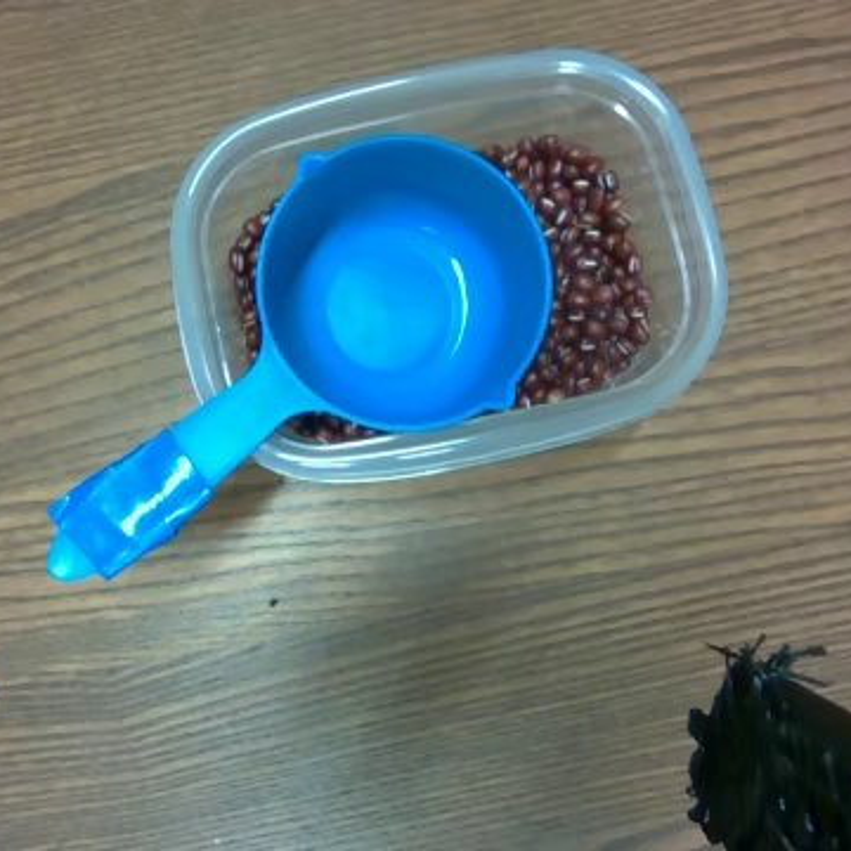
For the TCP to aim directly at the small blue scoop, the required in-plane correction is 20 millimeters to the right and 3 millimeters up.
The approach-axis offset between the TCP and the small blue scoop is 185 millimeters.
